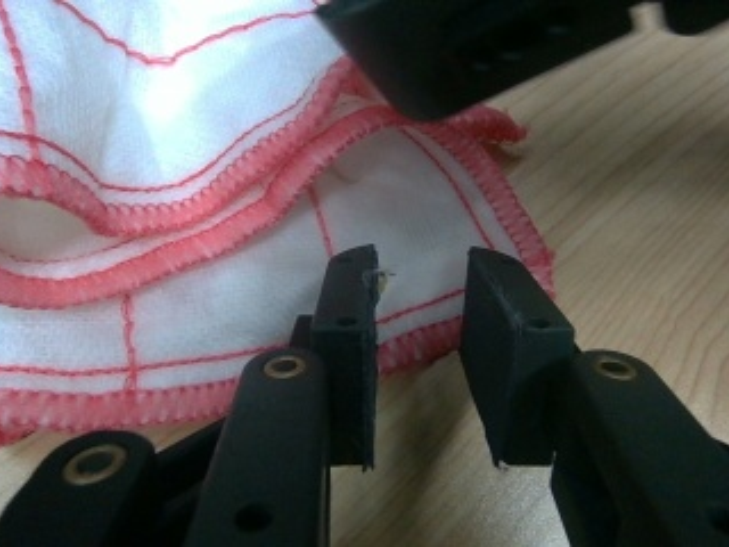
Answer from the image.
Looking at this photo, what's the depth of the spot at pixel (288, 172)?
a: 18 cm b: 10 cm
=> b: 10 cm
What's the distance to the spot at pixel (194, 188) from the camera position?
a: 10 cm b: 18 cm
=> a: 10 cm
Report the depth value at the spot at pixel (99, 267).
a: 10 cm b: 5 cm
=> a: 10 cm
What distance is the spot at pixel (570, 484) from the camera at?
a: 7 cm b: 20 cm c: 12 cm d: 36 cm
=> a: 7 cm
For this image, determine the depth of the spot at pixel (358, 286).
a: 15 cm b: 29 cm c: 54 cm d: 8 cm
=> d: 8 cm
